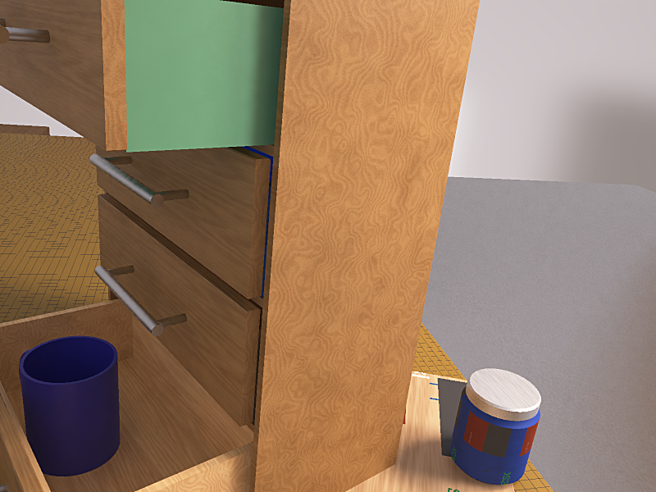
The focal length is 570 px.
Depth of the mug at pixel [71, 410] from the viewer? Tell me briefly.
Looks like 520 millimeters.
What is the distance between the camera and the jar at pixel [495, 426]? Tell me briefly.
That's 576 millimeters.
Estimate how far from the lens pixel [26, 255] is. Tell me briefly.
The depth is 1017 millimeters.
